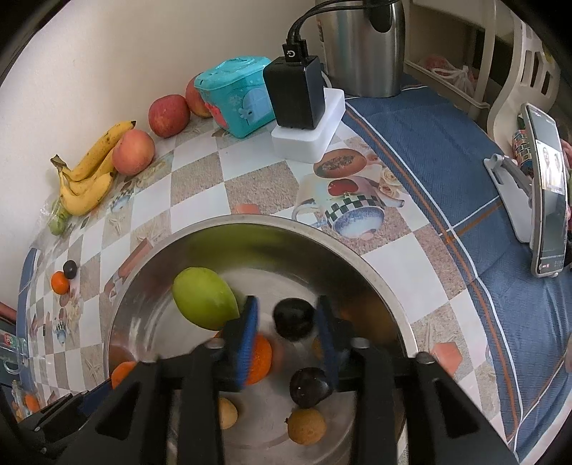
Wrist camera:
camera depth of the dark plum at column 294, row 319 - 11.7 cm.
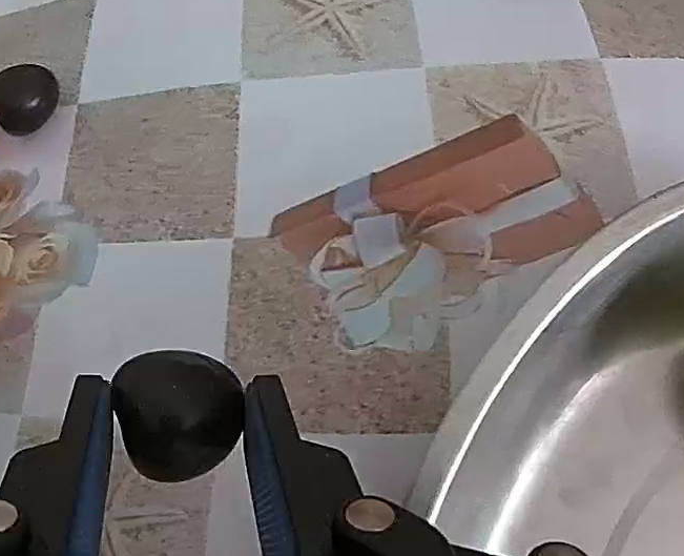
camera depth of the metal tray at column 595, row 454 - 16.7 cm.
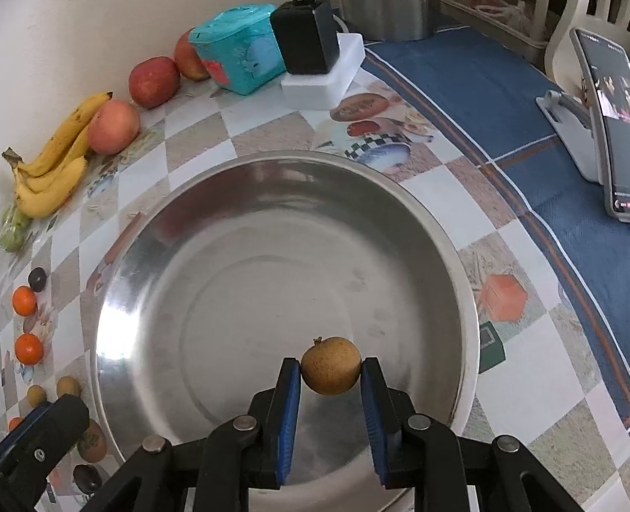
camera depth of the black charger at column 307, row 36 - 18.9 cm.
